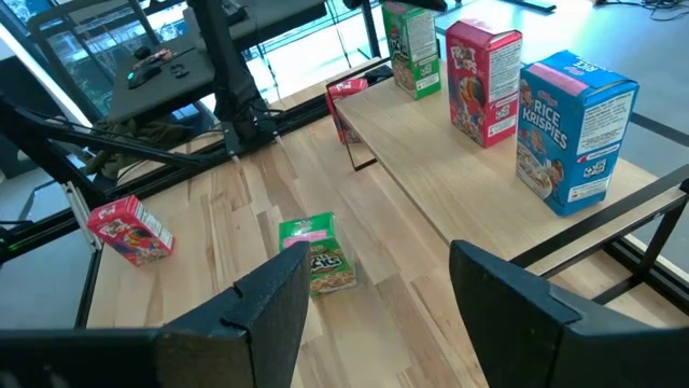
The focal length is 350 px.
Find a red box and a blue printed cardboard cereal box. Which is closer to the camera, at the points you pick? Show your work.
Red box: at (484, 50), depth ≈ 32.7 cm
Blue printed cardboard cereal box: at (577, 97), depth ≈ 23.9 cm
Comparison: 23.9 < 32.7
Closer to the camera: blue printed cardboard cereal box
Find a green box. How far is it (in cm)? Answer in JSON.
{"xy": [407, 19], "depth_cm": 43.3}
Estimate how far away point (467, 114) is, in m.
0.41
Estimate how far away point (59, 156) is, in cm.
67.6
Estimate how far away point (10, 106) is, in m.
0.60
